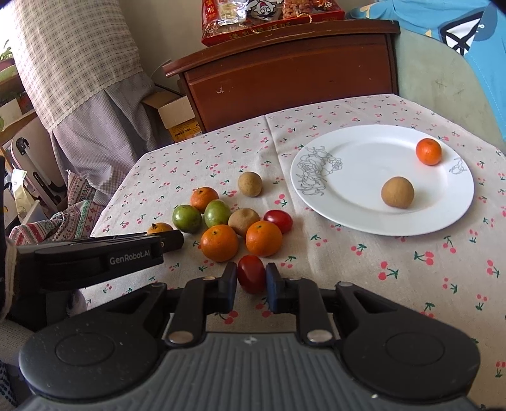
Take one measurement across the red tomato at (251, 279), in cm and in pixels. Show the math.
True size ≈ 2.5 cm
Opposite edges: (251, 254), (251, 294)
Size in the image = 294 − 254 = 40 px
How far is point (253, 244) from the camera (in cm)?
18.4
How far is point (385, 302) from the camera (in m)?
0.069
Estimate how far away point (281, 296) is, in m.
0.092
